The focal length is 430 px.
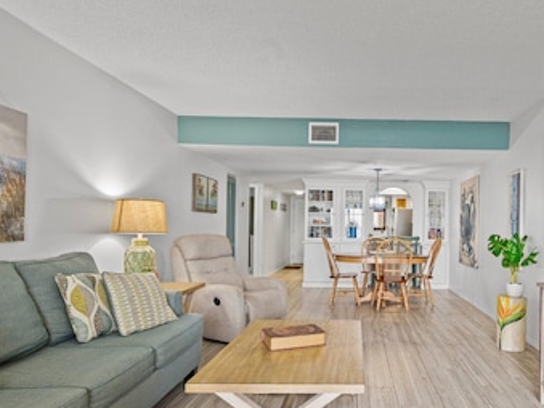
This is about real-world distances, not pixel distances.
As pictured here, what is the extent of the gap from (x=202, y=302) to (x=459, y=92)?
303 cm

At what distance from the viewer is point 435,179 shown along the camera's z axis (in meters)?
7.42

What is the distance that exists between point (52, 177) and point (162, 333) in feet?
4.80

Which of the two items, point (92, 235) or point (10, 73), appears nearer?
point (10, 73)

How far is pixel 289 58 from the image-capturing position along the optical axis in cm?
336

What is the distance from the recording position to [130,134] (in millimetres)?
4472

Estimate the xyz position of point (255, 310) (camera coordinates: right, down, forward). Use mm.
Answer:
(-123, 1037, 4204)

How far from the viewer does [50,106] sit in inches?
137

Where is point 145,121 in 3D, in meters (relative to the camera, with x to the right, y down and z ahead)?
(-1.18, -0.79, 4.72)

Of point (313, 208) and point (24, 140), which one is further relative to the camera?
point (313, 208)

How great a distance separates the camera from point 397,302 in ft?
20.2

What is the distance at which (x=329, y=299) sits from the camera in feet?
21.7

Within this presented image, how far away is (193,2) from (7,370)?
2.10m

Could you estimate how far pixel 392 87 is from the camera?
3.79 meters

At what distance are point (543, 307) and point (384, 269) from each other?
3282 mm

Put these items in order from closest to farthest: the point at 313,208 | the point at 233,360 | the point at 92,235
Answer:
the point at 233,360 → the point at 92,235 → the point at 313,208

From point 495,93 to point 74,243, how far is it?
3.75 metres

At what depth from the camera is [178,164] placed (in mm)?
5473

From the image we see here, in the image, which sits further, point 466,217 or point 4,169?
point 466,217

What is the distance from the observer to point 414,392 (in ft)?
8.90

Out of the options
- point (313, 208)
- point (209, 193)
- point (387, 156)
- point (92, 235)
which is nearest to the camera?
point (92, 235)

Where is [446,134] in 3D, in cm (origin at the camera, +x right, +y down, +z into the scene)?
(203, -81, 476)

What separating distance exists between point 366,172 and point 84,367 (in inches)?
219
